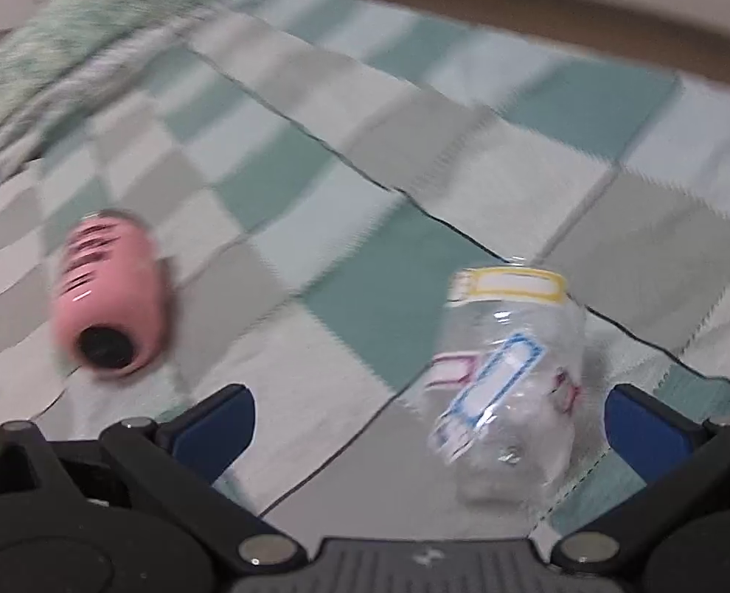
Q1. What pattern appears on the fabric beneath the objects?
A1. The fabric has a checked pattern of coloured squares.

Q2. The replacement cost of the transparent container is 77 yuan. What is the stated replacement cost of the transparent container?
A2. The stated replacement cost is 77 yuan.

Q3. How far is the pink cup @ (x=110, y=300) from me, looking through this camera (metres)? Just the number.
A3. 0.335

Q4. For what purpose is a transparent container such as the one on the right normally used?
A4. It is normally used to hold or store things.

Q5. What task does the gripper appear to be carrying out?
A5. The gripper appears to be approaching the transparent container, possibly to pick it up.

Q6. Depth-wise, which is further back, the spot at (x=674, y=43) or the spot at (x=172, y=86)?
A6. spot at (x=674, y=43)

